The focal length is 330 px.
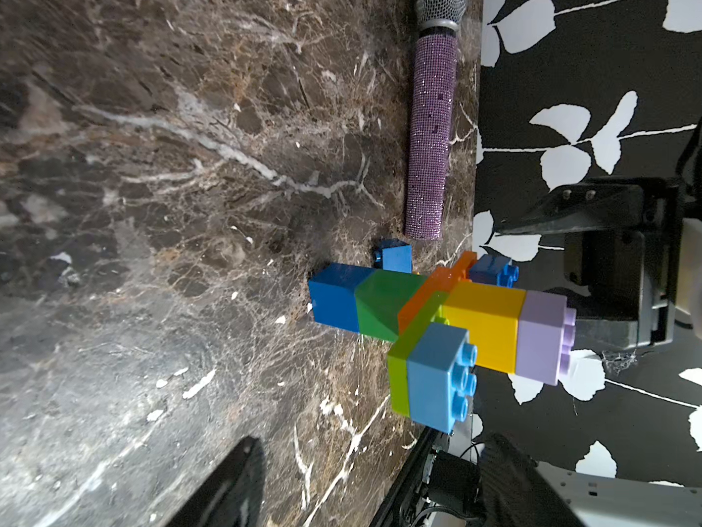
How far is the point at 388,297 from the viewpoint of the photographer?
209 millimetres

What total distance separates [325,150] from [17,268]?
0.171m

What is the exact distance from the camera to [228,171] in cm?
17.4

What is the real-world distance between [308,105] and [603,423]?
0.773m

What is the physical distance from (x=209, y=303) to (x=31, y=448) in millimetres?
76

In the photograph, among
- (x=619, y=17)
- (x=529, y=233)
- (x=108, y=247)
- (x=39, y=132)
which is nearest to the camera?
(x=39, y=132)

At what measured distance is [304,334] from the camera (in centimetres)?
23.8

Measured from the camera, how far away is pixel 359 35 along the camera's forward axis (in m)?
0.256

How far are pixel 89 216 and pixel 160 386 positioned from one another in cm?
7.5

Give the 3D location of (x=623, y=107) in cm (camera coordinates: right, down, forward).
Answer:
(44.8, -24.0, 51.9)

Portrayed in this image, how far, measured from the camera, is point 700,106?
1.543ft

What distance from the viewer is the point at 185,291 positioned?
0.530ft

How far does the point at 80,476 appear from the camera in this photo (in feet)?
0.442

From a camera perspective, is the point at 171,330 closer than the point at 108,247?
No

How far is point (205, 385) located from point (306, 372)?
0.271ft

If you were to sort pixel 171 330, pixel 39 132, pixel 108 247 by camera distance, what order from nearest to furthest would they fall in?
pixel 39 132, pixel 108 247, pixel 171 330

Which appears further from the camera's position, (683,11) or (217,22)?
(683,11)

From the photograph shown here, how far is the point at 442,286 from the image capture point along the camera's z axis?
0.667ft

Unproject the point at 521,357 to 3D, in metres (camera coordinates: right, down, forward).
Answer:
(0.088, 0.045, 0.166)

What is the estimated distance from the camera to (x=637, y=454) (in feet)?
2.000

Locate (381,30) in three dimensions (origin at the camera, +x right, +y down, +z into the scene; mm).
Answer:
(26, -186, 281)

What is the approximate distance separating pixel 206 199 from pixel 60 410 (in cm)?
9.5

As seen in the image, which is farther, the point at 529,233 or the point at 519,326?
the point at 529,233
